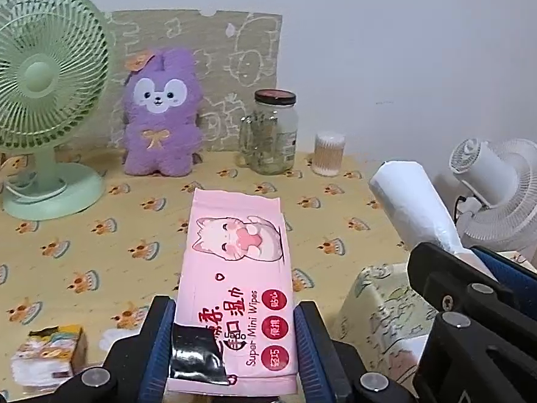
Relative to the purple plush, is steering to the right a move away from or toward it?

Away from

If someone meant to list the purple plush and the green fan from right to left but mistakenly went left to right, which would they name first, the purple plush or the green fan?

The green fan

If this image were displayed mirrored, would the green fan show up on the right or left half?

Right

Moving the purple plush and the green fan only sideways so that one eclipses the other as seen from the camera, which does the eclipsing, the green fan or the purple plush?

The green fan

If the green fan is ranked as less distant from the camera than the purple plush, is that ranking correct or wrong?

Correct

